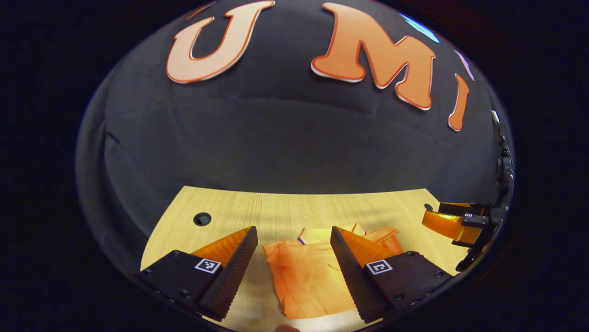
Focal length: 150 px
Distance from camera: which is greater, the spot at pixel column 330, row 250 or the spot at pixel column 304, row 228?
the spot at pixel column 304, row 228
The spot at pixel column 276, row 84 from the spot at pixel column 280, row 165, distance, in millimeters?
230 mm
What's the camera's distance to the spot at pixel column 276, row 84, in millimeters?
264 mm
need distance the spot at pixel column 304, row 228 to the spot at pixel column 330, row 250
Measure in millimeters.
96 mm
